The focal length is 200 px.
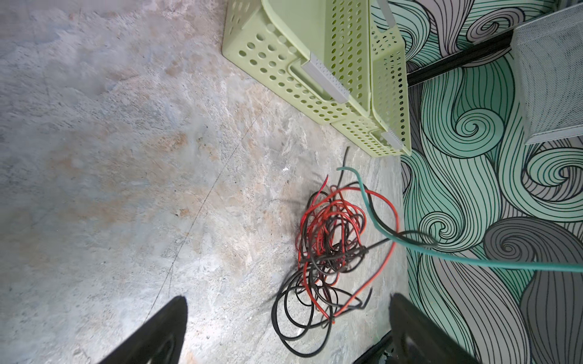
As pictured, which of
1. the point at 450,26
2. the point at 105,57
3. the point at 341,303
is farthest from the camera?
the point at 450,26

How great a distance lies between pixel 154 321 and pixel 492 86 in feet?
2.939

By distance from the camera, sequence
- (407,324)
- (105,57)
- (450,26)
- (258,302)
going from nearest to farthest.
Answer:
1. (407,324)
2. (105,57)
3. (258,302)
4. (450,26)

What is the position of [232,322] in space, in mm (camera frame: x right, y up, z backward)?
(-55, -127, -206)

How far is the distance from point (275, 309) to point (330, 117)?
0.865 feet

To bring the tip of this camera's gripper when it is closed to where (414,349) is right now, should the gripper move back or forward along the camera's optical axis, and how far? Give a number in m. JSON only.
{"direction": "back", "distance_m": 0.018}

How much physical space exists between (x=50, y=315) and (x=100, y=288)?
0.024 metres

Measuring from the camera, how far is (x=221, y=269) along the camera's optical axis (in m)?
0.204

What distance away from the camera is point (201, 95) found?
0.207 meters

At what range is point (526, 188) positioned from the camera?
1.727ft

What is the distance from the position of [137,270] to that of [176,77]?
0.160 meters

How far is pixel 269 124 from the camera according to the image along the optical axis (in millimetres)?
271

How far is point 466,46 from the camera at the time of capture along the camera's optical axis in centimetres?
63.1

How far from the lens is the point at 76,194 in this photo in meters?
0.138

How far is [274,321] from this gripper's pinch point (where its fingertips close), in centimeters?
17.5

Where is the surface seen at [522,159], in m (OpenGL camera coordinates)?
(0.621, 0.070, -0.538)

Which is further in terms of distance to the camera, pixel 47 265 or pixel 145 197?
pixel 145 197

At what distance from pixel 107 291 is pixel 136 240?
35 millimetres

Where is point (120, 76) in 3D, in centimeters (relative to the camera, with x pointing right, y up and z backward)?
(-13.2, 8.2, -16.1)

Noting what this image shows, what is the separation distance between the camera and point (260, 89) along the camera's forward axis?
10.45 inches

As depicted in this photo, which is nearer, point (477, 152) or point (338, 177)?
point (338, 177)

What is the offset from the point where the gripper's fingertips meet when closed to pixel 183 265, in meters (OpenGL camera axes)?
(-0.090, -0.013, -0.086)

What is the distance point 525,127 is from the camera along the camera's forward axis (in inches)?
19.67

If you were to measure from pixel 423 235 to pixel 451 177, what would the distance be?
0.189 meters

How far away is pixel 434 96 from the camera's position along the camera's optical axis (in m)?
0.697

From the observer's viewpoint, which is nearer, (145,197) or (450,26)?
(145,197)

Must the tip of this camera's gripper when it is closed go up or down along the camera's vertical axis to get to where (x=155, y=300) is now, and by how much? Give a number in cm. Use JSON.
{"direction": "down", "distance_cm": 3.4}
